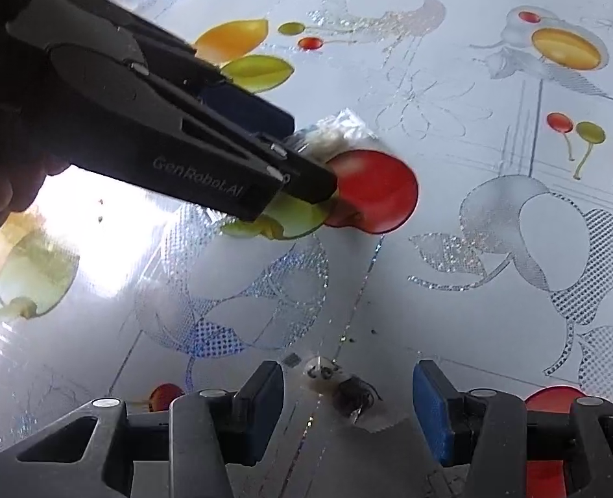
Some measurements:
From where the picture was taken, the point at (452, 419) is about 0.093 m away.
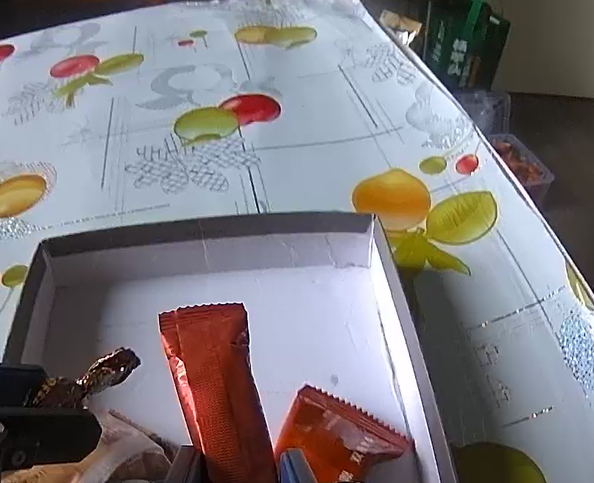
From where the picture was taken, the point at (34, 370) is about 0.175 m away.
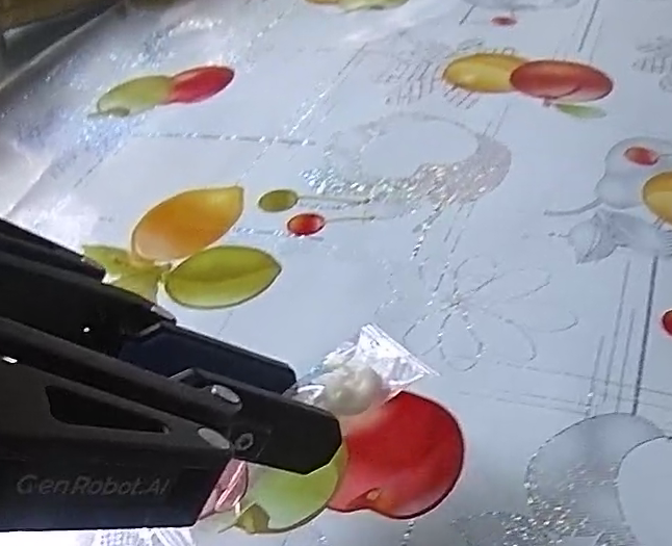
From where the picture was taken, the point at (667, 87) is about 0.437 m away.
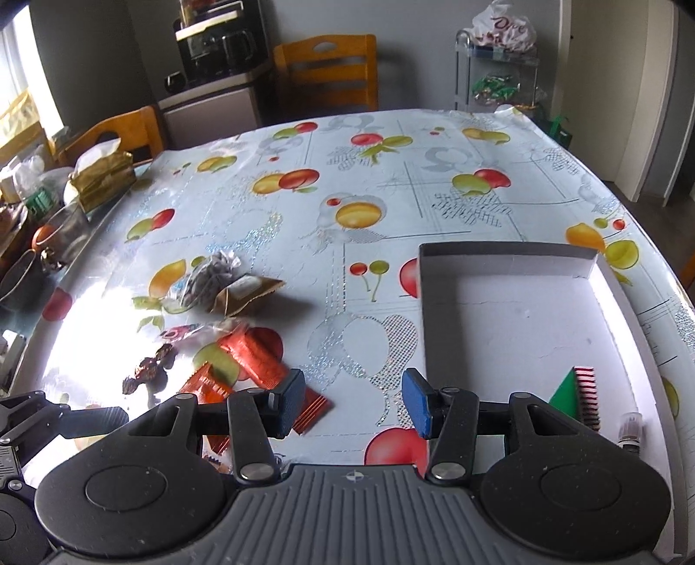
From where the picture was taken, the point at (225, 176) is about 0.496 m away.
